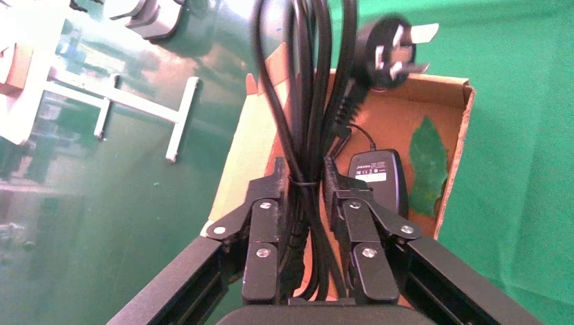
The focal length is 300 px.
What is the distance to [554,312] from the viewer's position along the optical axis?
0.273 meters

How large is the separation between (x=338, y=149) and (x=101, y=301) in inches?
24.00

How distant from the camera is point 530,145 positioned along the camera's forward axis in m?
0.298

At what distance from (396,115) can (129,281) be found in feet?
1.919

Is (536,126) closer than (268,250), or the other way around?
(268,250)

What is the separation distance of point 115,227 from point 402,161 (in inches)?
23.68

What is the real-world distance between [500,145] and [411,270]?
0.282 m

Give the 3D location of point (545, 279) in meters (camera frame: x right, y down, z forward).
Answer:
(0.243, 0.111, 0.279)

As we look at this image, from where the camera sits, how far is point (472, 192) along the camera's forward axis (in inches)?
12.51

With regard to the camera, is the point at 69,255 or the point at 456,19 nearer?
the point at 456,19

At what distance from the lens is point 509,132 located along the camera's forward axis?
1.010 feet

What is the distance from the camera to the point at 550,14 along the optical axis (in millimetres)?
304

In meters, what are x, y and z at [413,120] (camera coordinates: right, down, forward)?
(0.150, -0.049, 0.355)

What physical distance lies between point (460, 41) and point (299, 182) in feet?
1.027

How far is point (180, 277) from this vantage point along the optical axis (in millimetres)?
86

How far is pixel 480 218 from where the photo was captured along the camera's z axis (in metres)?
0.311

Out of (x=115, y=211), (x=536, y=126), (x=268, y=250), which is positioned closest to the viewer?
(x=268, y=250)

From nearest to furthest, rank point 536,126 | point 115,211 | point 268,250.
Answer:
point 268,250 → point 536,126 → point 115,211

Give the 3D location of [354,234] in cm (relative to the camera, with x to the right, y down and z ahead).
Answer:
(2.3, 2.4, 10.1)

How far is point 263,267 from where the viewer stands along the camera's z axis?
0.088 m

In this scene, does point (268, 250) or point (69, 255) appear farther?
point (69, 255)

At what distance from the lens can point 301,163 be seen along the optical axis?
14.7 centimetres

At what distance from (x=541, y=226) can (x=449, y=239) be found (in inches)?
3.18
